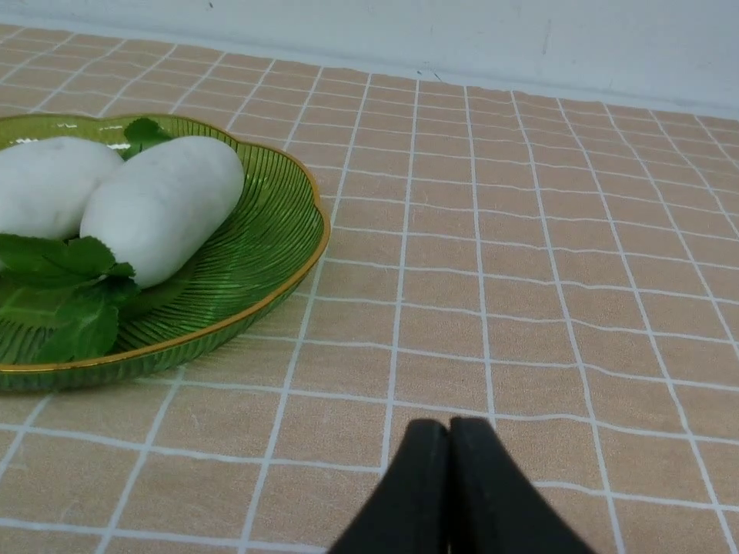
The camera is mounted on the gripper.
How far is the surface at (309, 525) from me, looking through this camera?
26.7 cm

Estimate how far from the lens the surface at (141, 81) is.
63.6 cm

Tell me whether the surface at (27, 303) is closer to the camera than the surface at (713, 465).
nope

Give me the depth of the surface at (703, 472).
30.2 cm

Relative to the camera, is the surface at (287, 275) farther off than the surface at (535, 52)?
nope

